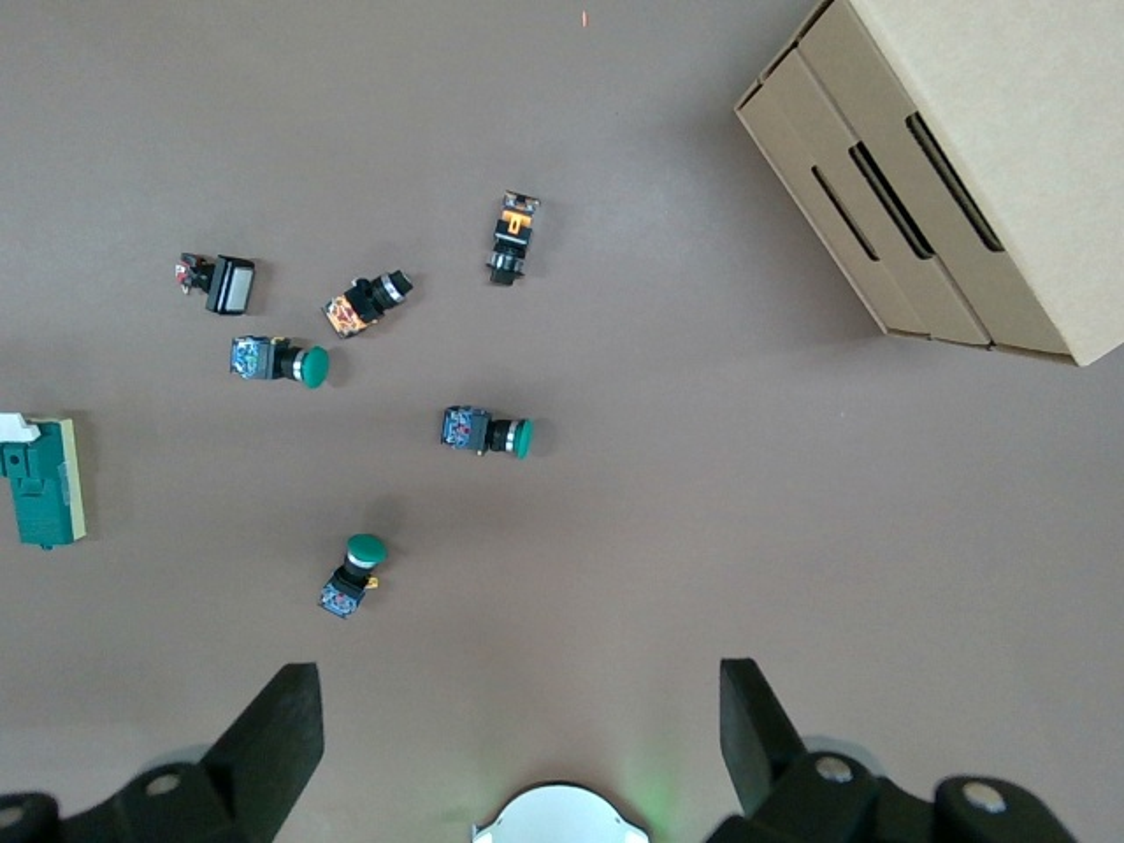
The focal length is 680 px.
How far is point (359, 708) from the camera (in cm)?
70.2
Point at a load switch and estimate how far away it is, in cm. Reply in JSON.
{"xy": [44, 480], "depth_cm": 62.6}
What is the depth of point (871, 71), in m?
0.357
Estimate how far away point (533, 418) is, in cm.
63.7
